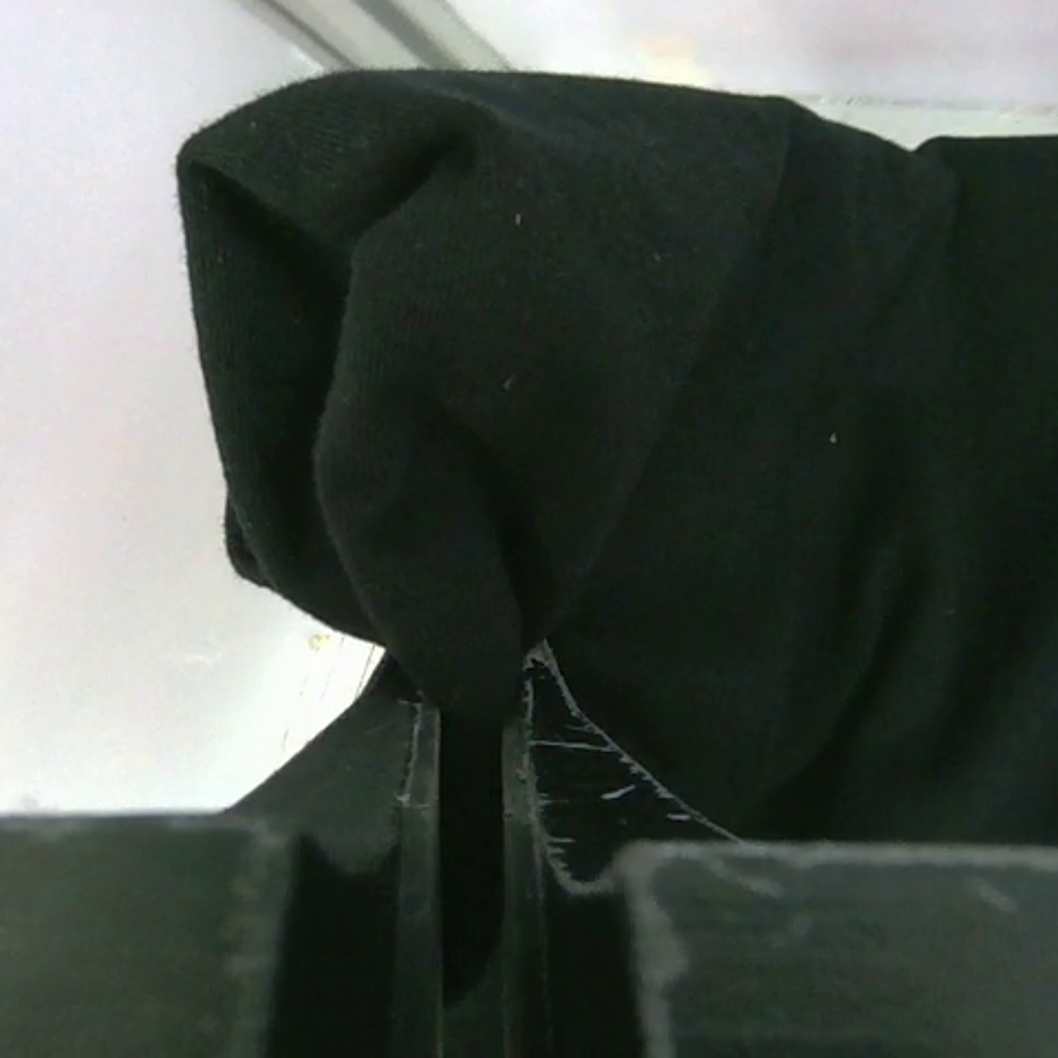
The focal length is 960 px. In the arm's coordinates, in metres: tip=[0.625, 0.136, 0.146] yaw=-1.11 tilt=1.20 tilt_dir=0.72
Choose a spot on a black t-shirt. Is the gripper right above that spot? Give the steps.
Black t-shirt: at (889, 441)
Spot straight below the gripper: (472, 652)
Error right in the image ≈ 0.057 m
Error up in the image ≈ 0.039 m
Image right, in the arm's axes = (cos(yaw), sin(yaw)) = (cos(-1.11), sin(-1.11)) = (0.445, -0.896)
Image up, in the arm's axes = (-sin(yaw), cos(yaw)) = (0.896, 0.445)
Move = error right × image right + error up × image up = 0.057 × (0.445, -0.896) + 0.039 × (0.896, 0.445) = (0.060, -0.034) m
Target = tip + move = (0.625, 0.136) + (0.060, -0.034) = (0.685, 0.102) m
Distance to move = √(0.060² + (-0.034)²) = 0.069 m
Lined up (within 0.02 m)? 0.069 ≥ 0.02, so no
